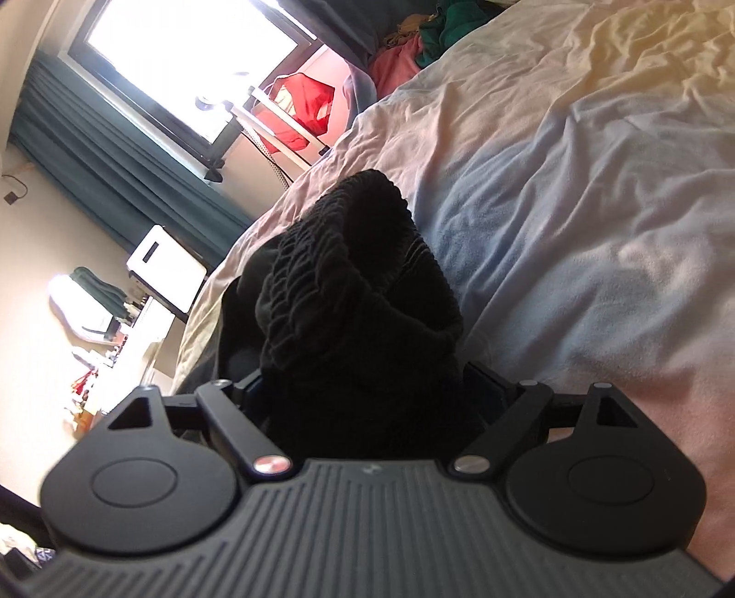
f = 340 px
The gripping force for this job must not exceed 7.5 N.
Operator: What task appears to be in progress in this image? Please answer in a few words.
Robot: Handling a dark knitted cloth on a bed
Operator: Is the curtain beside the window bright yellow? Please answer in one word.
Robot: No
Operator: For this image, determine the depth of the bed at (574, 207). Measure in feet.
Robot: 0.6 ft.
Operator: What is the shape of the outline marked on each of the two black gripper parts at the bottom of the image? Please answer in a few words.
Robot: Oval
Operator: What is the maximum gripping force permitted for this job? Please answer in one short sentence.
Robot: The maximum permitted gripping force is 7.5 N.
